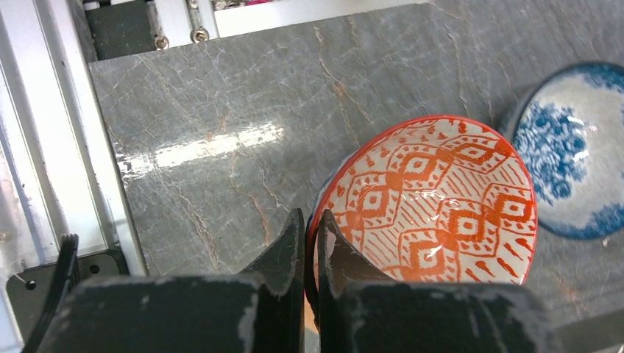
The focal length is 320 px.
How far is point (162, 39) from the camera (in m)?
0.232
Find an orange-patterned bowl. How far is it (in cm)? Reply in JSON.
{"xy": [427, 196], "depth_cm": 17.1}
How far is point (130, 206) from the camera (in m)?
0.223
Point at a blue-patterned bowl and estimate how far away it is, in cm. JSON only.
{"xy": [562, 128], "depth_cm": 25.1}
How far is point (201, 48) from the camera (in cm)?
22.3
